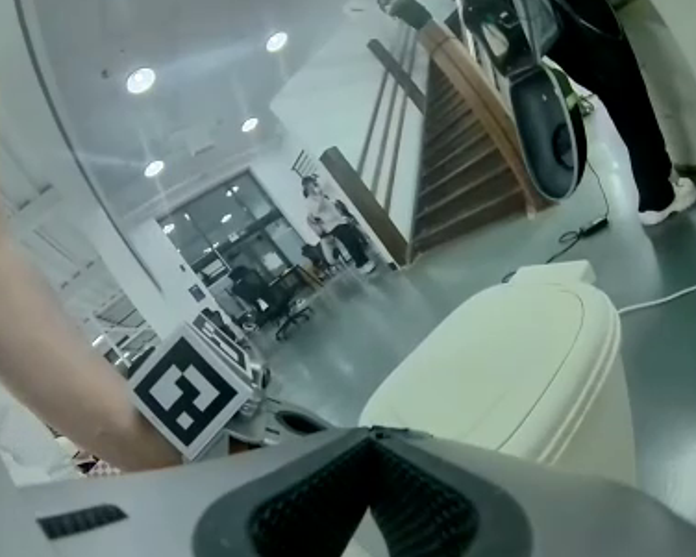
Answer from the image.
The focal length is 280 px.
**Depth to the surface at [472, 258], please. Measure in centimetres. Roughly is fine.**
175 centimetres.

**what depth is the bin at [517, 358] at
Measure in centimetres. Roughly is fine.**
22 centimetres.

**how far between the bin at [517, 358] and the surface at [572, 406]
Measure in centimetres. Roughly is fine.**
7 centimetres.

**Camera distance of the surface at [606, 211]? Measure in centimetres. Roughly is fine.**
98 centimetres.

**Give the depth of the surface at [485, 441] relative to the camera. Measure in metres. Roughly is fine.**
0.17 metres.

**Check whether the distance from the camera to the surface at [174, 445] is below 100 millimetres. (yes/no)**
No.

